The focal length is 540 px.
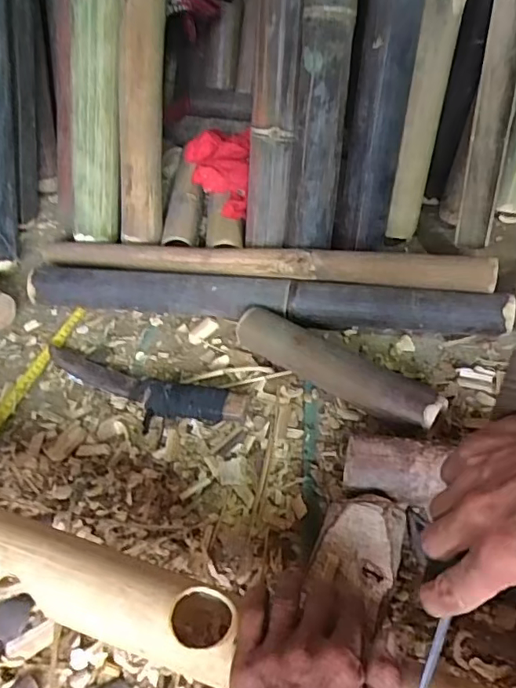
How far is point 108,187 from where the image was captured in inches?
31.58

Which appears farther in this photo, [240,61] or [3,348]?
[240,61]

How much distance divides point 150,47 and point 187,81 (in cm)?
29.8

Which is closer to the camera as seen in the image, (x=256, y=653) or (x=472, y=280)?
(x=256, y=653)

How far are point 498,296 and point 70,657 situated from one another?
1.955 feet

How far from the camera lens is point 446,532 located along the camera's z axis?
0.324m

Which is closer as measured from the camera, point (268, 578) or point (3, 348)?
point (268, 578)

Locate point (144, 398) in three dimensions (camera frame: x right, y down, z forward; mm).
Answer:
(-137, 66, 656)

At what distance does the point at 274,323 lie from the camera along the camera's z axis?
67.0 centimetres

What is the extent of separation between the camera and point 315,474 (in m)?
0.583

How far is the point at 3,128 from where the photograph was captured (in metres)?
0.773

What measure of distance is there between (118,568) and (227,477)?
181mm

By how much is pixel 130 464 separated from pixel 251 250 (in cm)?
32.0

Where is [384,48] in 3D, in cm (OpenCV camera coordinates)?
(16.0, -37.2, 68.2)

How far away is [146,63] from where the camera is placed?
72.9 cm

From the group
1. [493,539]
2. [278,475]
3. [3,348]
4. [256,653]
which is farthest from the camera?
[3,348]

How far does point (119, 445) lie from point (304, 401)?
8.82 inches

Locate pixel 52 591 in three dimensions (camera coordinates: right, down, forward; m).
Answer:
(-0.160, 0.193, 0.423)

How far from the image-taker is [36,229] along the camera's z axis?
913 millimetres

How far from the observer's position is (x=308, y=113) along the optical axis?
67.2cm

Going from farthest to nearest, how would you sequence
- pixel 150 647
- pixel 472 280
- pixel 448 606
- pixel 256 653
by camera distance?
1. pixel 472 280
2. pixel 150 647
3. pixel 256 653
4. pixel 448 606

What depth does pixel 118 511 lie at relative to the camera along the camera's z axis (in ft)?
1.887

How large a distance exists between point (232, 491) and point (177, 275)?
1.006 feet
